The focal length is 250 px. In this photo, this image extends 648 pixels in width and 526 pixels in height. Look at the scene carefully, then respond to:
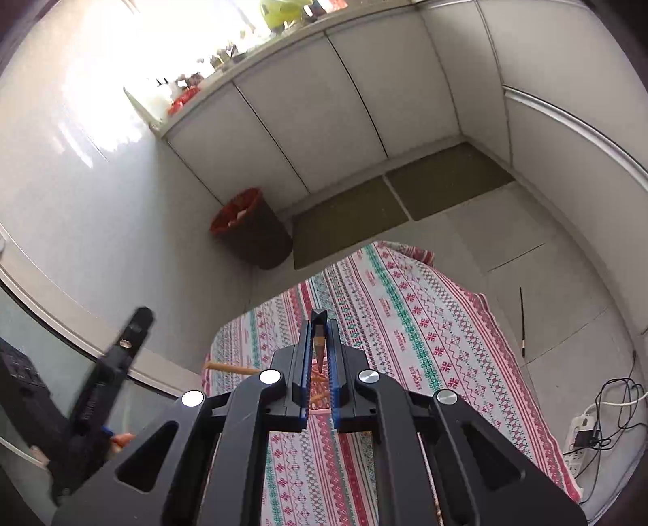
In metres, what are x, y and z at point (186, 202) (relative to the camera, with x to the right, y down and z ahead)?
(-0.547, -0.264, 0.895)

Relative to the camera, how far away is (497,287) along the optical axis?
57.0 centimetres

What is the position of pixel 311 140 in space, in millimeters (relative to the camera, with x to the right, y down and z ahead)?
(-37, -532, 953)

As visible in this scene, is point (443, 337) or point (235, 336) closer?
point (443, 337)

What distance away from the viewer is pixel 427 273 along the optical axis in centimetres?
44.5

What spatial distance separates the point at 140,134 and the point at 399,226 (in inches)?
43.40

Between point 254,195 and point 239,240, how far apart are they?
0.217m

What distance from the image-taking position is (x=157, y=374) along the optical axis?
429mm

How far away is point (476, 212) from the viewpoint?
74.7cm

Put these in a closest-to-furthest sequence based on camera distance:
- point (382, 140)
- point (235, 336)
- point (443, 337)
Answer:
point (443, 337) < point (235, 336) < point (382, 140)

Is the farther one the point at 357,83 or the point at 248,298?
the point at 248,298

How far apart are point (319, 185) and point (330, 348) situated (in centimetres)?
111.3

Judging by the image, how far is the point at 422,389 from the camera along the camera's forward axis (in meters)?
0.313

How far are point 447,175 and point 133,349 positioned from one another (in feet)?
3.721

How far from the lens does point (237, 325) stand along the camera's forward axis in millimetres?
585

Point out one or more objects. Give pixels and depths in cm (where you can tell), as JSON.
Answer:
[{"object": "dark-tipped chopstick", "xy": [319, 344]}, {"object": "power strip", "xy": [574, 461]}, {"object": "dark chopstick", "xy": [523, 320], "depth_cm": 47.9}]

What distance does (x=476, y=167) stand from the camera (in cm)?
86.4

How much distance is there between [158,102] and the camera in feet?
2.614
